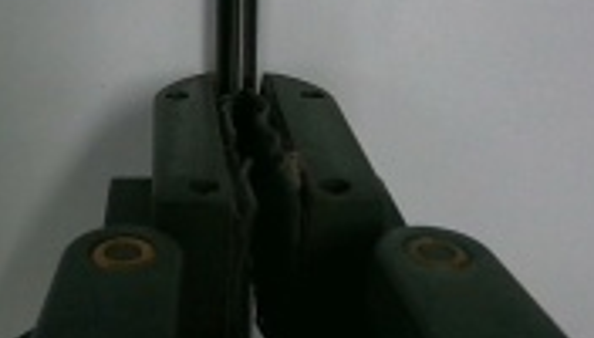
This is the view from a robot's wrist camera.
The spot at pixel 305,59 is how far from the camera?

~11.2 centimetres

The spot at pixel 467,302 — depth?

~6.8 centimetres

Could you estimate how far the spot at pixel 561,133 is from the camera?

~12.1 centimetres

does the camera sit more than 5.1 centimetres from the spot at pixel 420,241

yes

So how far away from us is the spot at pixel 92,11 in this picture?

~10.5 centimetres

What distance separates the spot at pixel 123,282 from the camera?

~6.5 centimetres

